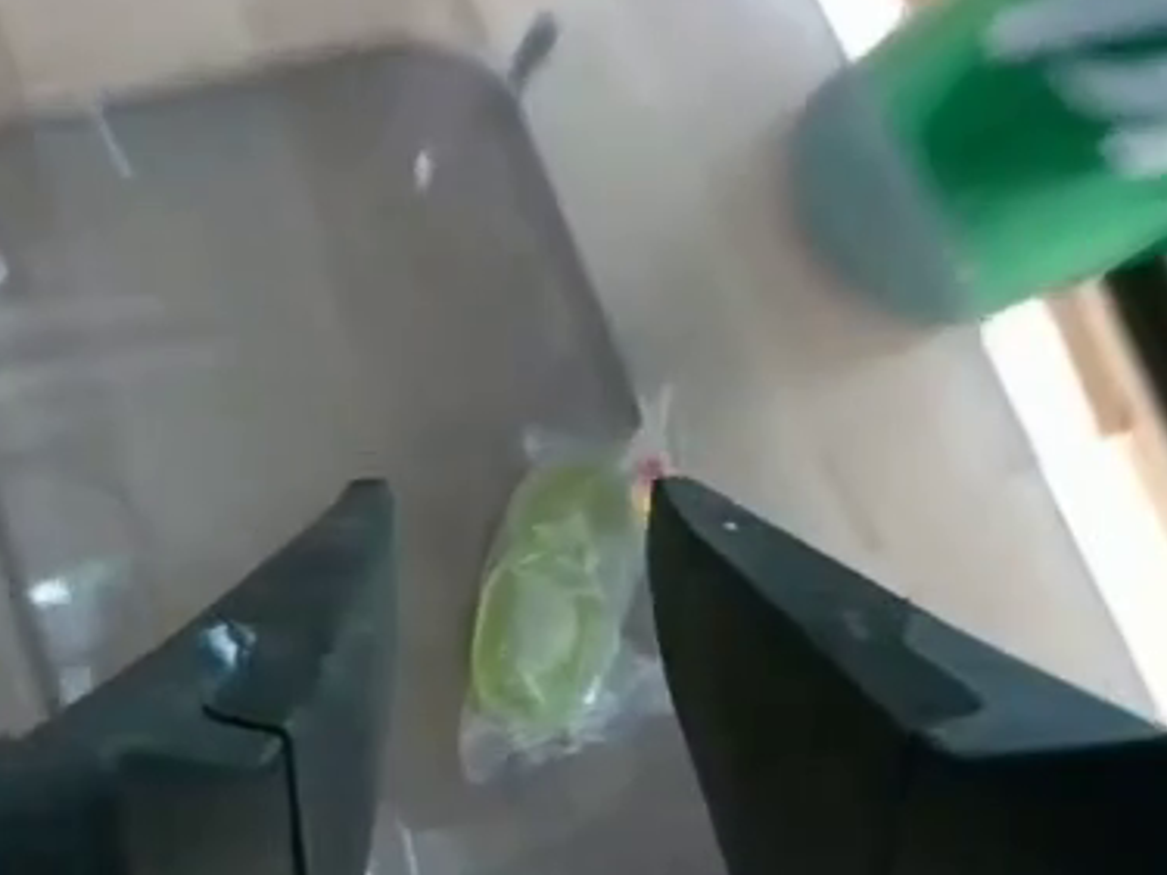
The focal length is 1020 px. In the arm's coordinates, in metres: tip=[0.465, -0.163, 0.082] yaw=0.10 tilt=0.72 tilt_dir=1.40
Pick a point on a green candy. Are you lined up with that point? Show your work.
Green candy: at (549, 608)
Spot straight below the gripper: (409, 601)
Gap right in the image ≈ 0.022 m
Gap up in the image ≈ -0.002 m
Image right, in the arm's axes = (cos(yaw), sin(yaw)) = (cos(0.10), sin(0.10)) = (0.995, 0.100)
Image up, in the arm's axes = (-sin(yaw), cos(yaw)) = (-0.100, 0.995)
Move = gap right × image right + gap up × image up = 0.022 × (0.995, 0.100) + (-0.002) × (-0.100, 0.995) = (0.022, 0.000) m
New position = tip + move = (0.465, -0.163) + (0.022, 0.000) = (0.487, -0.163) m
Distance to move = √(0.022² + 0.000²) = 0.022 m
Lined up (within 0.02 m)? 0.022 ≥ 0.02, so no
